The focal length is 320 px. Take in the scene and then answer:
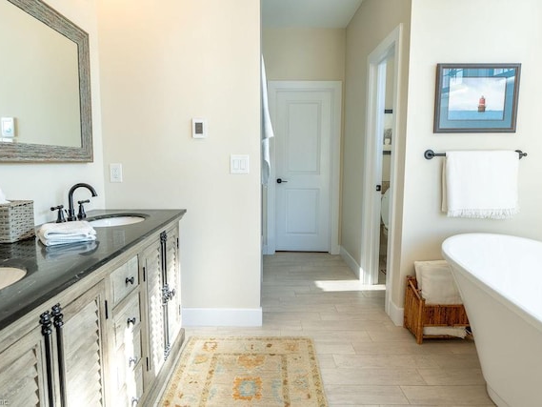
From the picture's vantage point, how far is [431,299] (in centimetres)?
206

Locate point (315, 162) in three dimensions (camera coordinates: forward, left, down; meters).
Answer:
(4.18, -0.59, -0.53)

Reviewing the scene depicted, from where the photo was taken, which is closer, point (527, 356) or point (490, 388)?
point (527, 356)

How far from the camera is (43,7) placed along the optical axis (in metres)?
1.57

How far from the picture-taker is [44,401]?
815mm

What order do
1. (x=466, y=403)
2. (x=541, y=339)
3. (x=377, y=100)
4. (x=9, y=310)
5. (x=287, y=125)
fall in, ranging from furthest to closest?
(x=287, y=125)
(x=377, y=100)
(x=466, y=403)
(x=541, y=339)
(x=9, y=310)

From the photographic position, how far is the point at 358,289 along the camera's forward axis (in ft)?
9.95

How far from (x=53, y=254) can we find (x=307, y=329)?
172 centimetres

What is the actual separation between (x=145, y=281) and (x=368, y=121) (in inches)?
94.1

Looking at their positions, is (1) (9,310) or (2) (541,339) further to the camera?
(2) (541,339)

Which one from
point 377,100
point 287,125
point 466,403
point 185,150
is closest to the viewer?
point 466,403

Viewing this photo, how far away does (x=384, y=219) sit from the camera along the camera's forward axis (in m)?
3.69

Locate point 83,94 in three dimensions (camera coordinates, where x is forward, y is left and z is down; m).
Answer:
(1.93, 1.11, -0.64)

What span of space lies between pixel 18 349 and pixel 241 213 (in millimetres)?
1584

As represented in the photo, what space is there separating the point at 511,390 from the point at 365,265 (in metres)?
1.73

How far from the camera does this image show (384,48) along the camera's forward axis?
257cm

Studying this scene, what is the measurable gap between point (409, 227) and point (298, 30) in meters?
2.94

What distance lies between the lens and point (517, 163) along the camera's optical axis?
211 cm

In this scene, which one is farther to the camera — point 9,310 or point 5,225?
point 5,225

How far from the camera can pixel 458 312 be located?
2.07 metres

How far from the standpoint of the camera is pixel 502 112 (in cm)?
216

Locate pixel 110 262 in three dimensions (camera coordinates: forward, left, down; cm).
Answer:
(111, 55, 20)

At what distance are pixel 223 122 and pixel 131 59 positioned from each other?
0.72m
